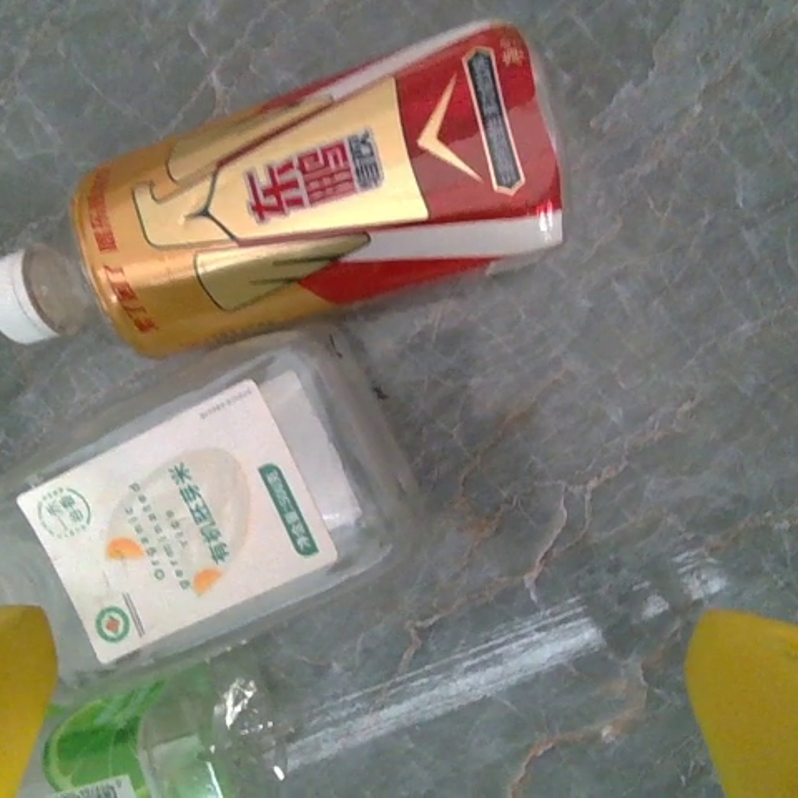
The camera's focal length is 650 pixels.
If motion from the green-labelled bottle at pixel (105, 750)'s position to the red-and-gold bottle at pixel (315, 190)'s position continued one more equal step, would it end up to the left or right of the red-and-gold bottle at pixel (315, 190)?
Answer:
right
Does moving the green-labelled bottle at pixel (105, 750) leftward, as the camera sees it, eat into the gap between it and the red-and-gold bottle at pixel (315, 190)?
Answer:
no
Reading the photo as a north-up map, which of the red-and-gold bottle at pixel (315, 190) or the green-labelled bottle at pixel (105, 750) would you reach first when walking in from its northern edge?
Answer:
the red-and-gold bottle
